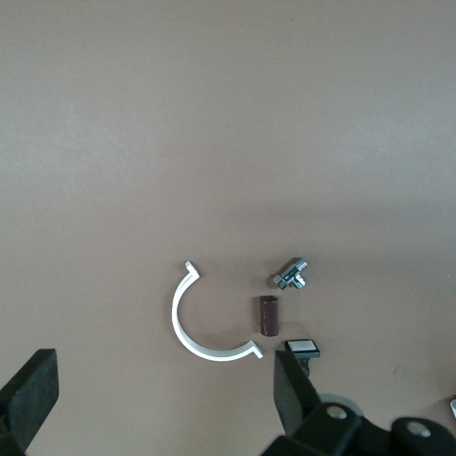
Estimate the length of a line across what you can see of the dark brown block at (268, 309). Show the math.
Physical span ≈ 6.7 cm
Endpoints: (268, 295), (268, 336)
Apparent span = 336 - 295 = 41 px
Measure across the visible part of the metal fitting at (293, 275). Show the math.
Physical span ≈ 5.9 cm
Endpoints: (279, 288), (307, 264)
Apparent span = √((307 - 279)² + (288 - 264)²) = 37 px
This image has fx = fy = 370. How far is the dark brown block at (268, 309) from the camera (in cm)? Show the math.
Distance from the camera = focal length × physical span / apparent span = 370 × 6.7 / 41 = 60.5 cm
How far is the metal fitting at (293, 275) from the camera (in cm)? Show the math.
Distance from the camera = focal length × physical span / apparent span = 370 × 5.9 / 37 = 59.0 cm
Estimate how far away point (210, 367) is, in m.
0.630
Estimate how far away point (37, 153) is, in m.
0.572
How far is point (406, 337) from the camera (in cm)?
62.7
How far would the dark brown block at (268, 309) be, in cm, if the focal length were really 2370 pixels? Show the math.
Distance from the camera = focal length × physical span / apparent span = 2370 × 6.7 / 41 = 387.3 cm
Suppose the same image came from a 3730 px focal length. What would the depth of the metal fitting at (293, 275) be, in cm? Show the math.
Distance from the camera = focal length × physical span / apparent span = 3730 × 5.9 / 37 = 594.8 cm
